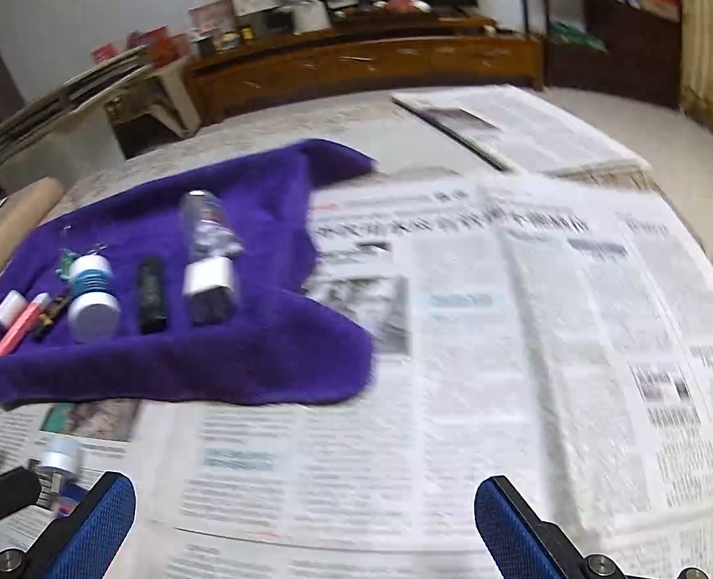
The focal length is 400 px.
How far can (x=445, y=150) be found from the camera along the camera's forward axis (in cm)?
37.0

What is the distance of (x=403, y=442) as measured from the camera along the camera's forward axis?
0.550 ft

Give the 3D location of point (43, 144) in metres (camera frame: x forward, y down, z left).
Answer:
(1.085, -0.617, 1.117)

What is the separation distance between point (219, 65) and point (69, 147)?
97.7 centimetres

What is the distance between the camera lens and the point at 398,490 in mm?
152

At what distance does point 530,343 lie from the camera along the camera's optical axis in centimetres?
19.6

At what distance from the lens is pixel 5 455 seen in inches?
7.09

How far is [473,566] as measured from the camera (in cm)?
12.3

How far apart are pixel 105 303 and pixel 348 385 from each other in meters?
0.168

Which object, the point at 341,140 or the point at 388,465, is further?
the point at 341,140

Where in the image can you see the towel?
[201, 368]

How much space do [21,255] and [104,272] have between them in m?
0.195

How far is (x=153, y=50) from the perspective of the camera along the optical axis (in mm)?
1711

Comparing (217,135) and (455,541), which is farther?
(217,135)

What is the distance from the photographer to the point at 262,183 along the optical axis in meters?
0.330

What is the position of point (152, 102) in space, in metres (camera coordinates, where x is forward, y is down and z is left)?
(1.806, -1.074, 1.046)

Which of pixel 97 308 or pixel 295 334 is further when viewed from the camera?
pixel 97 308

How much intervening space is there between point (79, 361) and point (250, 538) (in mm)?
142
